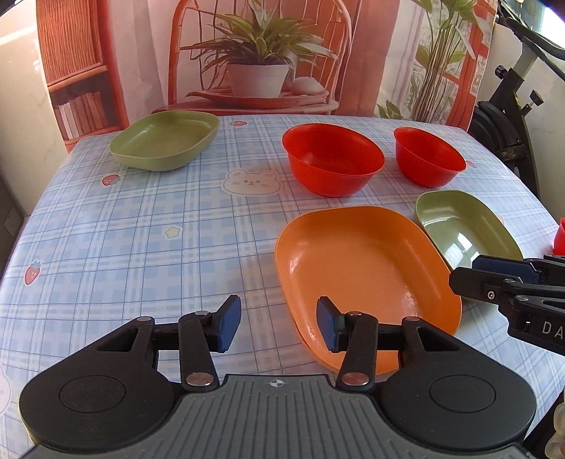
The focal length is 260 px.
### Work out how far the spot at [310, 218] is from the camera's viewpoint. Use metres.
0.23 m

### Is distance camera to the spot at [249, 435] smaller than 0.08 m? True or false?
True

### Is the spot at [188, 270] in front of the spot at [316, 152], as seen from the camera? True or false?
True

### how far away is the spot at [104, 199] from the camera in this shot
Use metres.
0.28 m

